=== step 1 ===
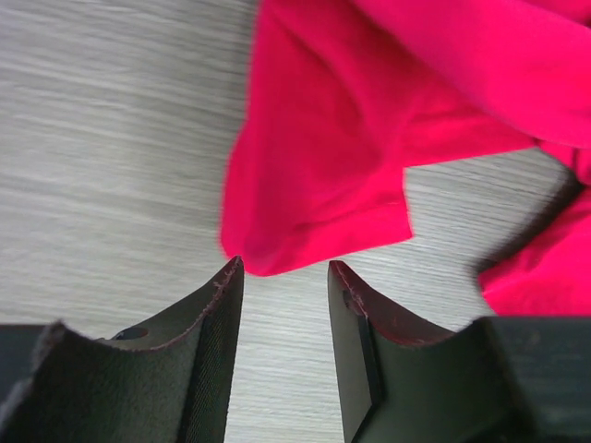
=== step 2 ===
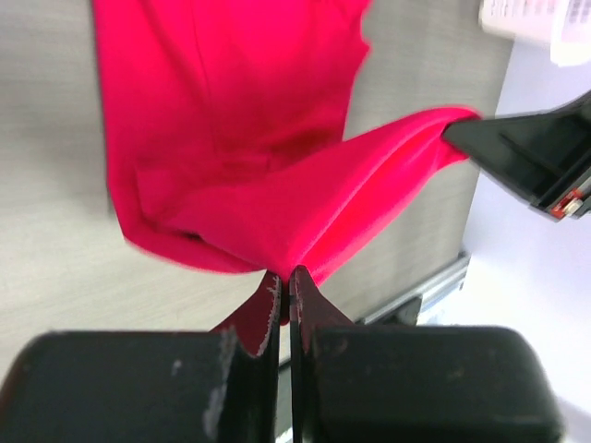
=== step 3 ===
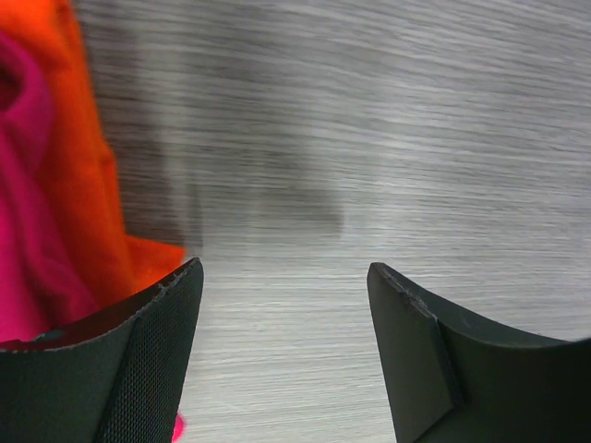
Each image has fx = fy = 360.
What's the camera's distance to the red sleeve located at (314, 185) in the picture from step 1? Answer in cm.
16.1 centimetres
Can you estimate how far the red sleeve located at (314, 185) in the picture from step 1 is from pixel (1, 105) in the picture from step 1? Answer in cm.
13.5 centimetres
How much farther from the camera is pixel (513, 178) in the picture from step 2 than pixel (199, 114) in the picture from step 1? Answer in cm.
9.2 centimetres
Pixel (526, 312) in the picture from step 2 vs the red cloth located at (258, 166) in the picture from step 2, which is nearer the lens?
The red cloth located at (258, 166) in the picture from step 2
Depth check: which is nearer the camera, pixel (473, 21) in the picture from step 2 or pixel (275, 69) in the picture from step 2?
Pixel (275, 69) in the picture from step 2
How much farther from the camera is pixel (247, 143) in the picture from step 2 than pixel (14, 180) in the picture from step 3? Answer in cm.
18.7 centimetres
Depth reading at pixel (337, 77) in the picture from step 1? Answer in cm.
15.1 centimetres
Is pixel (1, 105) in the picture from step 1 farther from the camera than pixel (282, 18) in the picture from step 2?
No
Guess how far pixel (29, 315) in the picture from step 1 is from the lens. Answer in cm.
18.0 centimetres
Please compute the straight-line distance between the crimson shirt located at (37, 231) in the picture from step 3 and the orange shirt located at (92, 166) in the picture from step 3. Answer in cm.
2.6 centimetres
